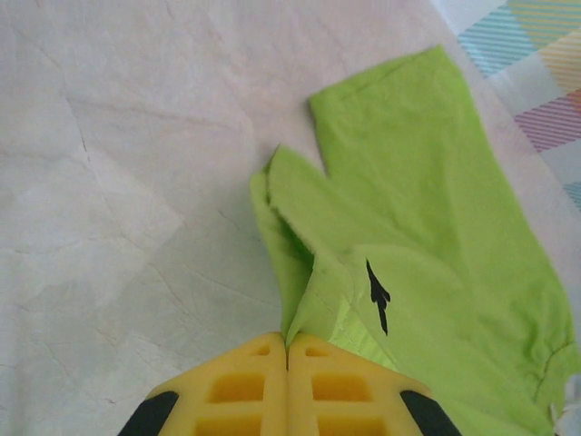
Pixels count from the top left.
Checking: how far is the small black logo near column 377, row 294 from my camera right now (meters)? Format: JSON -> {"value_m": 0.35}
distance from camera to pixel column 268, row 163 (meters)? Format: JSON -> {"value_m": 0.34}
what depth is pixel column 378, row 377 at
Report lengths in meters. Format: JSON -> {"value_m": 0.07}
